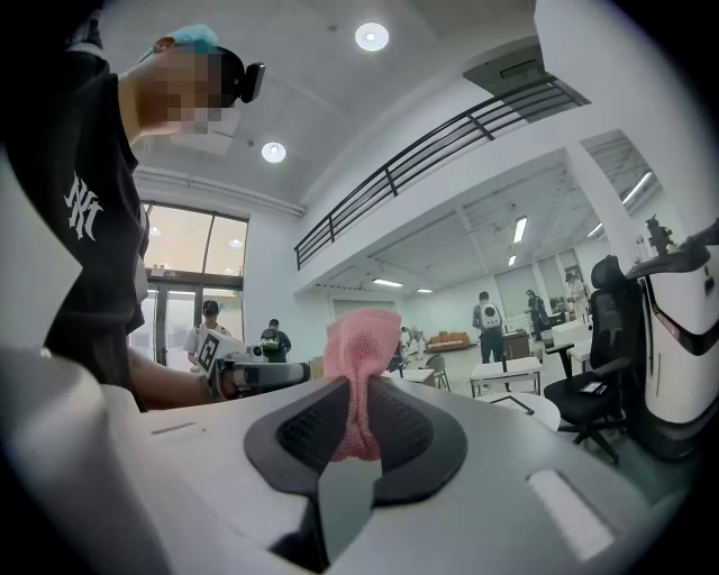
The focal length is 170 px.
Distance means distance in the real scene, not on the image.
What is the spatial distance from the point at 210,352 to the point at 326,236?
144.60 inches

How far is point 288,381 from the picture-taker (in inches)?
7.32

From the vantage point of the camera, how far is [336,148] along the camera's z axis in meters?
3.239

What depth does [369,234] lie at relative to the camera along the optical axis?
8.114 ft

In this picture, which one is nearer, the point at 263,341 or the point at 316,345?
the point at 263,341

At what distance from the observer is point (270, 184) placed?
12.640ft

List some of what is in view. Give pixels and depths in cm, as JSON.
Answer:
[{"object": "cloth", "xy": [362, 365], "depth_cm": 10.7}]

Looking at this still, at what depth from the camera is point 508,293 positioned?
507.9 centimetres

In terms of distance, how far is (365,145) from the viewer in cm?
300.6

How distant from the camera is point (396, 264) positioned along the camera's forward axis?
13.141ft

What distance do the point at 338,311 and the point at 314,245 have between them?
7.039ft

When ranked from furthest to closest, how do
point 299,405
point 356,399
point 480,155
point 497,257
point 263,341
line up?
point 497,257 > point 263,341 > point 480,155 > point 356,399 > point 299,405

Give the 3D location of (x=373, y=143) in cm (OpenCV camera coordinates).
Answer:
(34.8, -318.1, 288.2)

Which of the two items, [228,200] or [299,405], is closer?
[299,405]

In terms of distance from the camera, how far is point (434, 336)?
6730 millimetres

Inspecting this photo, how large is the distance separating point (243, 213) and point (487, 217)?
18.038 feet

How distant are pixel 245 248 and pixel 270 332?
2.365 m

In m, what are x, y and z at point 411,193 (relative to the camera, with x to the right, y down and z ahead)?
(0.718, -1.315, 1.985)
